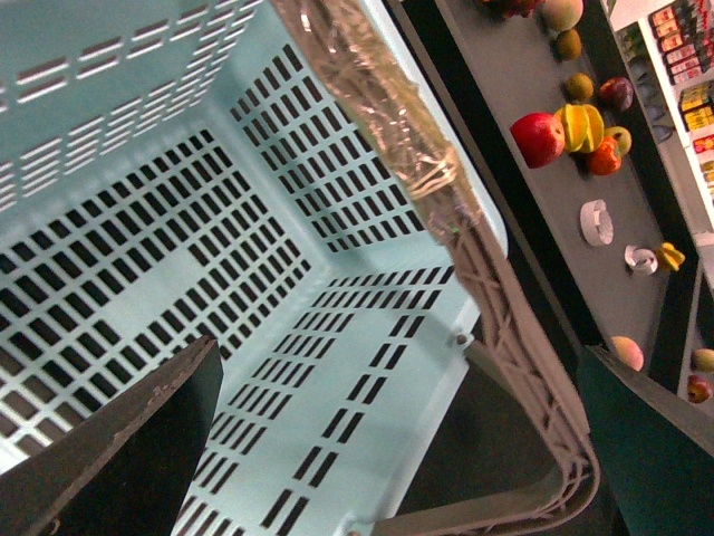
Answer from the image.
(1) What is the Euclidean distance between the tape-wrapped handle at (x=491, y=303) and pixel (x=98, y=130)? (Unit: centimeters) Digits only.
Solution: 28.9
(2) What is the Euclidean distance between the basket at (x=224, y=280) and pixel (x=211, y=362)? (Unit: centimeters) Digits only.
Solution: 32.3
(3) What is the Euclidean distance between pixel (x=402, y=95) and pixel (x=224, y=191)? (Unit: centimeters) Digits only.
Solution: 34.1
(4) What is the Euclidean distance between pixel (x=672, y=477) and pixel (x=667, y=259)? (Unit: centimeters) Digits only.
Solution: 141.1
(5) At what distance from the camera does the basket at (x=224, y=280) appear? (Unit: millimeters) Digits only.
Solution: 407
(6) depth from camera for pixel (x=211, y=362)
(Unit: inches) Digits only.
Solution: 3.8
